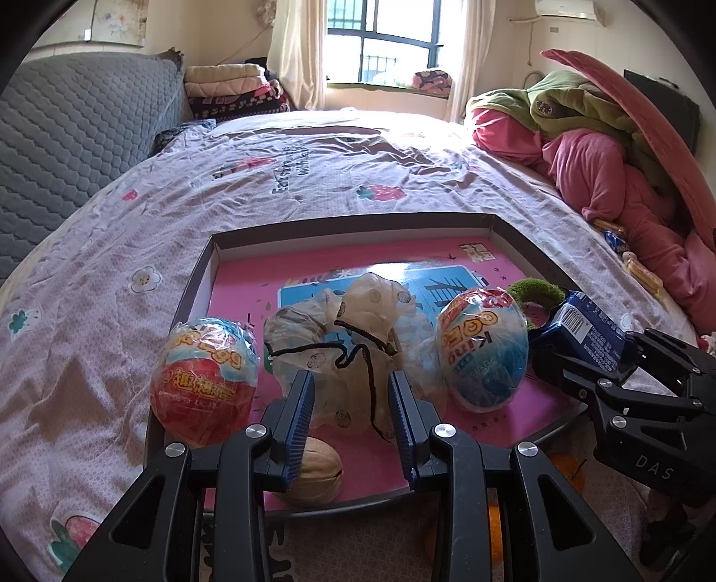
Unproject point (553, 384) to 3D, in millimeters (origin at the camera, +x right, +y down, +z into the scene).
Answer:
(110, 43, 119)

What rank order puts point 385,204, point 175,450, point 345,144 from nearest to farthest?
1. point 175,450
2. point 385,204
3. point 345,144

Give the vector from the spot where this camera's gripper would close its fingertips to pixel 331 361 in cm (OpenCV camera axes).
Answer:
(-1.0, -1.1, -1.1)

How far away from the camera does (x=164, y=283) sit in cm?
20.8

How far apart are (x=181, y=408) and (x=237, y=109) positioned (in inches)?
72.31

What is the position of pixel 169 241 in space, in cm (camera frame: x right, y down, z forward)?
(-20.3, -7.2, 24.9)

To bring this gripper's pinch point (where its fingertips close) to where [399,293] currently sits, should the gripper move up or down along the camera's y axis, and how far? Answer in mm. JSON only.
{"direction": "up", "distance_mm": 42}

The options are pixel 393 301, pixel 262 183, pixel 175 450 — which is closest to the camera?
pixel 175 450

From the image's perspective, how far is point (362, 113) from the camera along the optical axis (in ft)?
3.732

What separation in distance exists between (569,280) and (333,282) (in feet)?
0.676

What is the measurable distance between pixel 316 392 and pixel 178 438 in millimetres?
70

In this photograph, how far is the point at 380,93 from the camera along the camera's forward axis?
209.9 cm

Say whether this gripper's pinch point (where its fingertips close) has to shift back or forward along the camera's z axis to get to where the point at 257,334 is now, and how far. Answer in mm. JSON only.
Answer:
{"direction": "forward", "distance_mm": 50}

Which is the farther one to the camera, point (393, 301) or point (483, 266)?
point (483, 266)

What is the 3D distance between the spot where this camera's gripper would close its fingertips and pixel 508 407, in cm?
9.4

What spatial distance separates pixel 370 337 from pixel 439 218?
19.6 cm

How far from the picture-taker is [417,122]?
88.3cm

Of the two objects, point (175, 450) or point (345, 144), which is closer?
point (175, 450)

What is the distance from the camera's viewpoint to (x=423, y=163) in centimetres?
49.2

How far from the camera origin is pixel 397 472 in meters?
0.116

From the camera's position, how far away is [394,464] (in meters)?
0.119

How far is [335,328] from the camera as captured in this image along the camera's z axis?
0.129 metres

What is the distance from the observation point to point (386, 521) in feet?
0.317

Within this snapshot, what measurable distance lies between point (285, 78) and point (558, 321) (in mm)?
2558

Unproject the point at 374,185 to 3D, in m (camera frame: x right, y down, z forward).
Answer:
(0.030, -0.182, 0.385)

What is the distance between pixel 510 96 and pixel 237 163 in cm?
94.7
